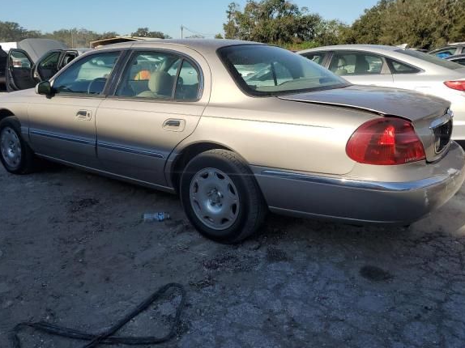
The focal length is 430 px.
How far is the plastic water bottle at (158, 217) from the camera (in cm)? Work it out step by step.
Endpoints: (142, 218), (169, 216)
Physical size: about 23.8 cm
Apparent size = sqrt((169 - 142)^2 + (218 - 216)^2) = 27 px
Depth = focal length * physical size / apparent size = 430 * 23.8 / 27 = 379.0 cm
